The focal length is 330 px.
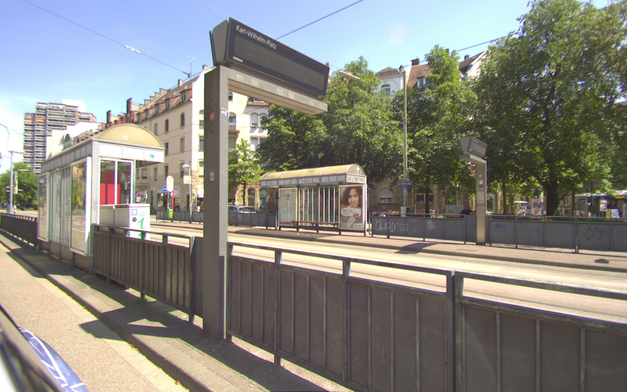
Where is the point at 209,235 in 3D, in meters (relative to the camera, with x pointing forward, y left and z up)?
(16.22, 4.92, -1.97)

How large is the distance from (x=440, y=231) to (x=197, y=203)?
38.2 metres

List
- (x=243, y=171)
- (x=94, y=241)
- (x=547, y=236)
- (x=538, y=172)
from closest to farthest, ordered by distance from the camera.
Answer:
1. (x=94, y=241)
2. (x=547, y=236)
3. (x=538, y=172)
4. (x=243, y=171)

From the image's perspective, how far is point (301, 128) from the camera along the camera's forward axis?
29570 mm

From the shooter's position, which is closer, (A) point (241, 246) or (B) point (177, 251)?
(B) point (177, 251)

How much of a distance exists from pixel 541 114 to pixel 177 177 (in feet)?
140

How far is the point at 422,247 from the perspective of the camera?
1007 centimetres

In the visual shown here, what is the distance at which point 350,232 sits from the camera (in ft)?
45.3

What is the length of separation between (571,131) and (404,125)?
1164 centimetres

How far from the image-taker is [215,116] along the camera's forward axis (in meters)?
3.21

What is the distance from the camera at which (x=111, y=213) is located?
568 centimetres

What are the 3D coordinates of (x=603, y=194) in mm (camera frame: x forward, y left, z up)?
(36670, -33174, -11)

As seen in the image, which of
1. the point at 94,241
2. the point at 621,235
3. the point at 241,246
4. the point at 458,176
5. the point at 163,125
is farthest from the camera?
the point at 163,125

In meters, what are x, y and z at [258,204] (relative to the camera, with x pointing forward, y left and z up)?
(45.74, 7.05, -1.37)

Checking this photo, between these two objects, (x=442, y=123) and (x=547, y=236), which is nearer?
(x=547, y=236)

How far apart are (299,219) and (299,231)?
0.60 metres

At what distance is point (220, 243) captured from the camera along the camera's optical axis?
12.7 meters

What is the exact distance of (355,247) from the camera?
440 inches

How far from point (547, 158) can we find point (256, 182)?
34036mm

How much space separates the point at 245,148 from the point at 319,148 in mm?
18296

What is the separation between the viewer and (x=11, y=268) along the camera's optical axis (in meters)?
7.69

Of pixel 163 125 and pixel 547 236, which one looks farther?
pixel 163 125

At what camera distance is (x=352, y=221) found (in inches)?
541
